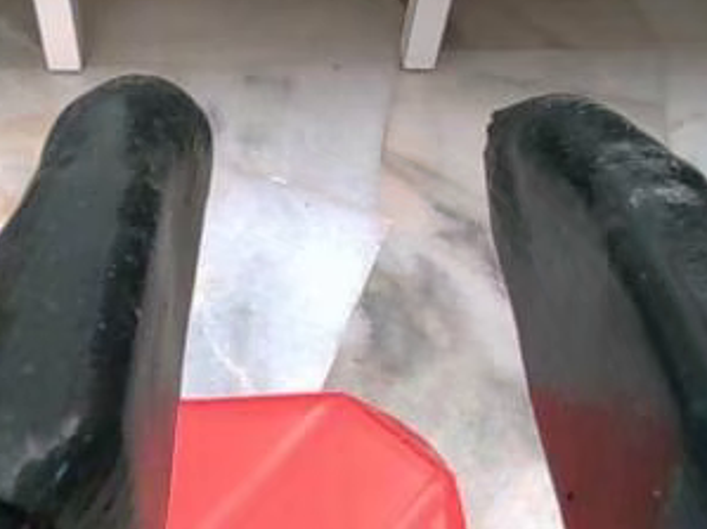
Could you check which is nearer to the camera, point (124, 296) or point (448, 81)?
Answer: point (124, 296)
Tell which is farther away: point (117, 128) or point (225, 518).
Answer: point (225, 518)
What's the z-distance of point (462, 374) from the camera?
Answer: 34.7 inches
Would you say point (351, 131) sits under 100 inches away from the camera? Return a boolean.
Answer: true
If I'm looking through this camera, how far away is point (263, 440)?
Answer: 13.9 inches
